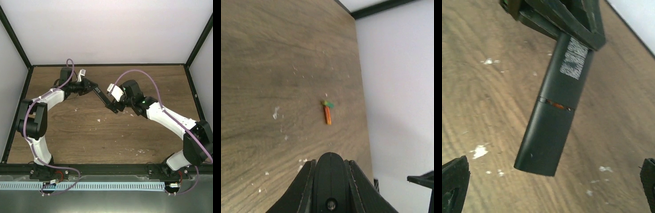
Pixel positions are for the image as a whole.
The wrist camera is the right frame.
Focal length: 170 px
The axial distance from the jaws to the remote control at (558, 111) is 6.7 cm.
